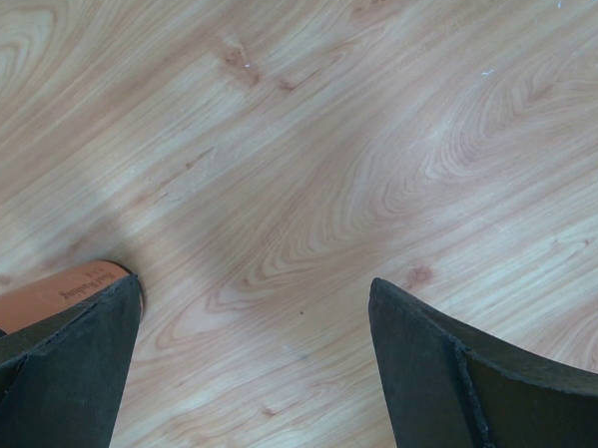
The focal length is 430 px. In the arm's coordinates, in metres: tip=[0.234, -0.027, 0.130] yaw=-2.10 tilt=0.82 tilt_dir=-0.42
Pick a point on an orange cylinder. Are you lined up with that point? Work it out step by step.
Orange cylinder: at (50, 296)
Going straight down, the gripper lands at: (276, 249)
Error right in the picture ≈ -0.101 m
Error up in the picture ≈ -0.016 m
Picture right, in the arm's axes = (cos(yaw), sin(yaw)) = (cos(-2.10), sin(-2.10)) = (-0.505, -0.863)
Picture up, in the arm's axes = (-sin(yaw), cos(yaw)) = (0.863, -0.505)
Move = error right × picture right + error up × picture up = -0.101 × (-0.505, -0.863) + (-0.016) × (0.863, -0.505) = (0.037, 0.095) m
New position = tip + move = (0.234, -0.027) + (0.037, 0.095) = (0.271, 0.068) m
Length of the move = √(0.037² + 0.095²) = 0.102 m
Lined up (within 0.02 m)? 0.102 ≥ 0.02, so no
